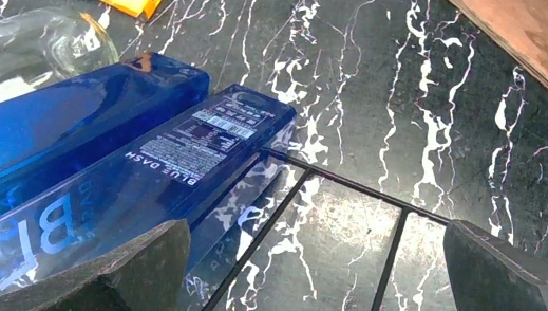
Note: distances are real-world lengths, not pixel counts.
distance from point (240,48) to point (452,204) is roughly 9.0 inches
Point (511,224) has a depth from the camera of 13.6 inches.
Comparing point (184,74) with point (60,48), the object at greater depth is point (60,48).
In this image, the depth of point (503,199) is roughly 13.8 inches.
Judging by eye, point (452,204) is 14.0 inches from the camera.
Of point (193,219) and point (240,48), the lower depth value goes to point (193,219).
